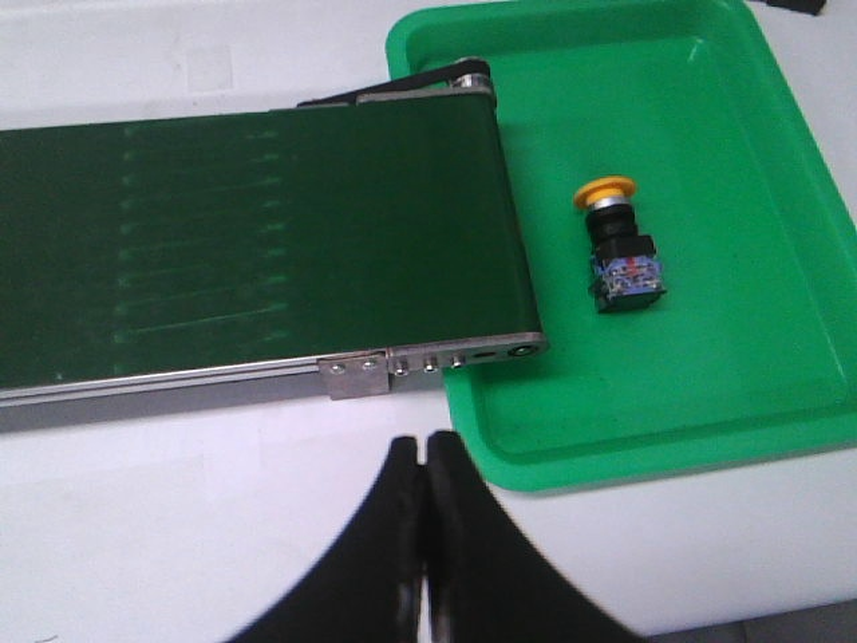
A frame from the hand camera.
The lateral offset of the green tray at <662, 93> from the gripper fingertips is 16 cm to the right.
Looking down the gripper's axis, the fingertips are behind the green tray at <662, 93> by 40 cm.
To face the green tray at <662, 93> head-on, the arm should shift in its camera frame up.
